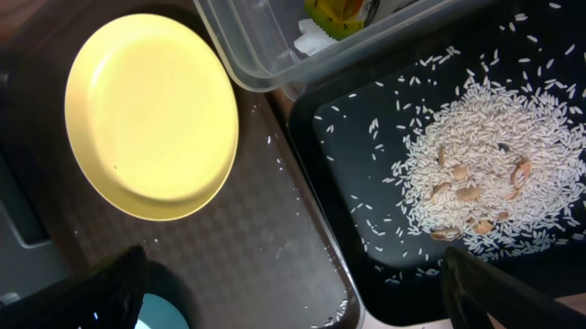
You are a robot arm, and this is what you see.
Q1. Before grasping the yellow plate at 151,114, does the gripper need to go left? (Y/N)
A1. Y

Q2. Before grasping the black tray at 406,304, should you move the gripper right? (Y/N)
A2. Y

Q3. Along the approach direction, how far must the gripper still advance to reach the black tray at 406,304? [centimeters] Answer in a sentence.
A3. For the fingertips to be even with the black tray at 406,304, the arm must advance 10.5 cm.

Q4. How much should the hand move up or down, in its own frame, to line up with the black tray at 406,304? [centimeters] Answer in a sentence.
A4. The TCP, moving up or down in the gripper's frame to center on the black tray at 406,304, needs to go 14.0 cm down.

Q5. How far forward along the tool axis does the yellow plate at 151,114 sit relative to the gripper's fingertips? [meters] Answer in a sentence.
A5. Looking down the gripper's axis, the fingertips are behind the yellow plate at 151,114 by 0.206 m.

